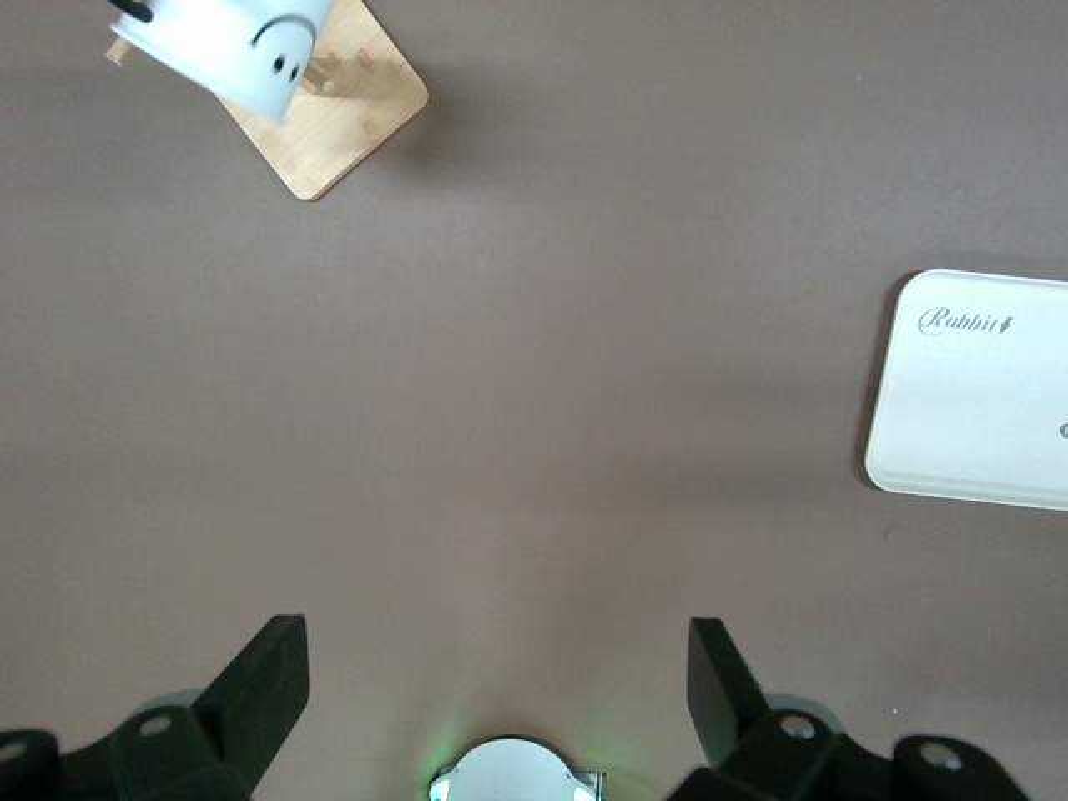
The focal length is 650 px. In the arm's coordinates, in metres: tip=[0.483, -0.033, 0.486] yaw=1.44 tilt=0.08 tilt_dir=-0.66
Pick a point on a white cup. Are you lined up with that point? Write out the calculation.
White cup: at (242, 49)
Going straight down, the gripper lands at: (549, 391)
Gap right in the image ~ -0.148 m
Gap up in the image ~ 0.222 m
Image right, in the arm's axes = (cos(yaw), sin(yaw)) = (cos(1.44), sin(1.44)) = (0.130, 0.991)
Image up, in the arm's axes = (-sin(yaw), cos(yaw)) = (-0.991, 0.130)
Move = gap right * image right + gap up * image up = -0.148 * (0.130, 0.991) + 0.222 * (-0.991, 0.130) = (-0.239, -0.118) m
Target = tip + move = (0.483, -0.033) + (-0.239, -0.118) = (0.244, -0.151) m
Length of the move = sqrt((-0.239)**2 + (-0.118)**2) = 0.267 m
Lined up (within 0.02 m)? 0.267 >= 0.02, so no
